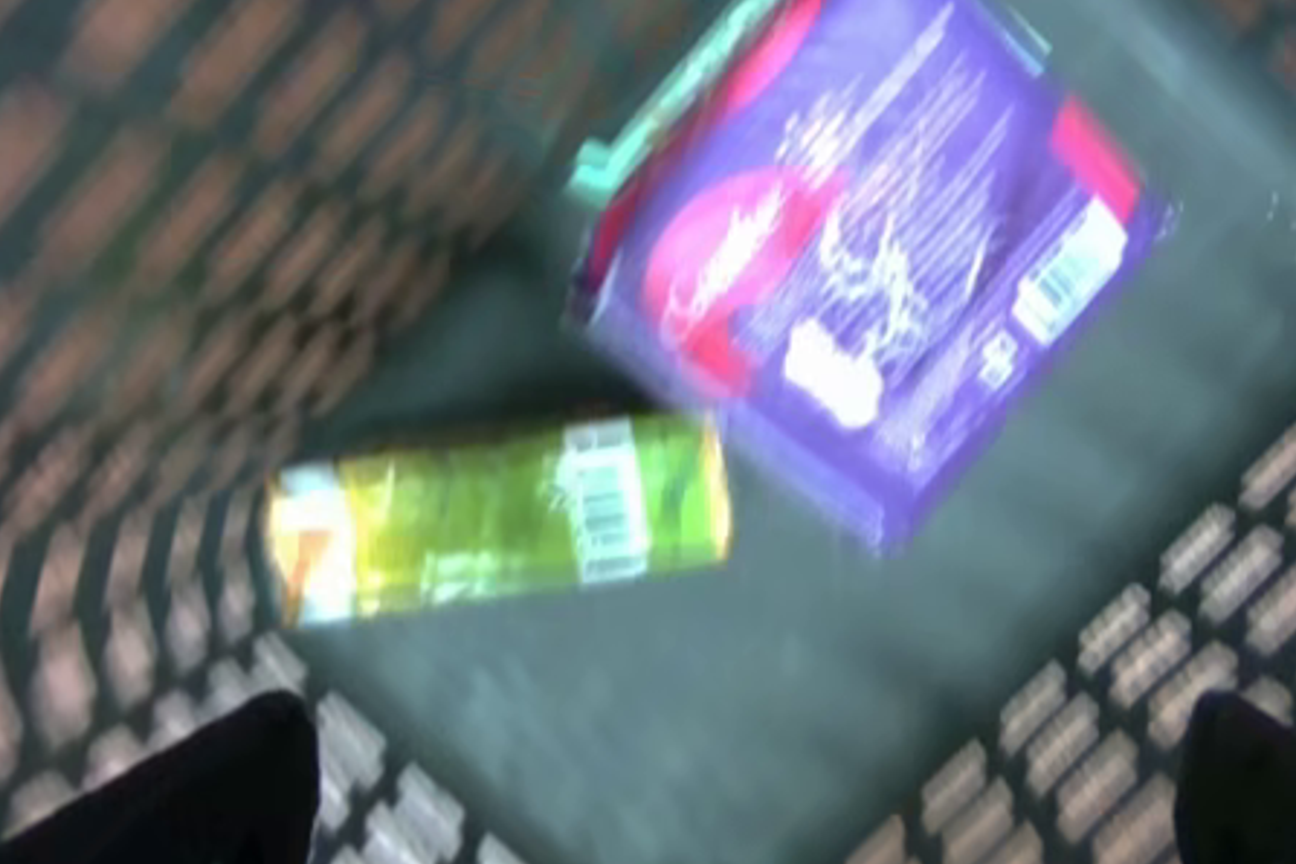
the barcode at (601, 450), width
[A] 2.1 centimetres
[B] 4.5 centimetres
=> A
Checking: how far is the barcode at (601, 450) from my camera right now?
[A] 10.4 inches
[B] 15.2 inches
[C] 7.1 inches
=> A
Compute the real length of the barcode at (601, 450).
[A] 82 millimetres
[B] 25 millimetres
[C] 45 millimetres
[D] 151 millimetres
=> C
